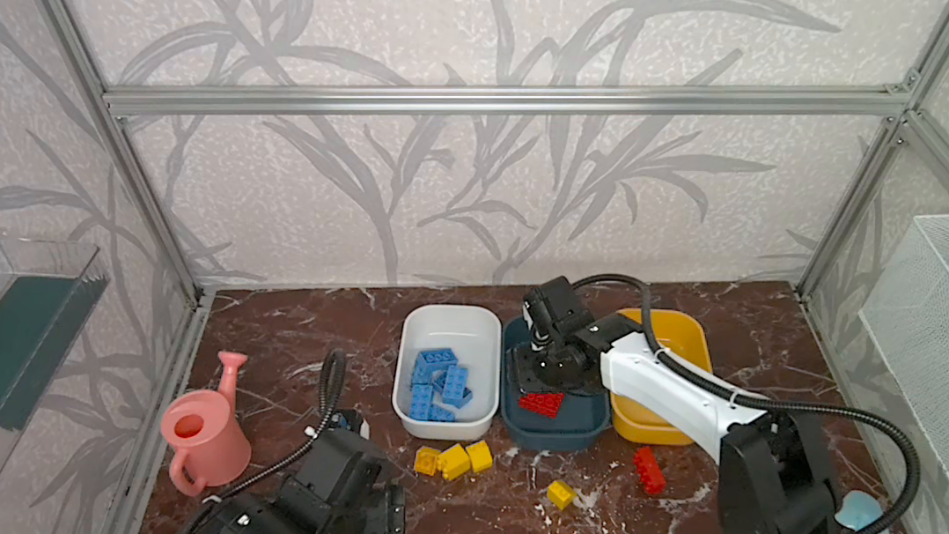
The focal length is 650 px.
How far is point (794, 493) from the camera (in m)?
0.568
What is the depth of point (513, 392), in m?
0.904
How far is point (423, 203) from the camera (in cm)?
113.3
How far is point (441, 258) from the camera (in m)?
1.227
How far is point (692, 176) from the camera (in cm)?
109.9
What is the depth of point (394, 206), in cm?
113.7
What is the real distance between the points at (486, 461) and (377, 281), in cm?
45.2
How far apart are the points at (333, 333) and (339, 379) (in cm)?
59.3
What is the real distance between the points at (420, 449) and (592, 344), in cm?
38.5
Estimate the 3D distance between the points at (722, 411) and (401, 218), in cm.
72.7
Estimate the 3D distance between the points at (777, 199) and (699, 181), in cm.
15.2
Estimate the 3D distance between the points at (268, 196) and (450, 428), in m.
0.510
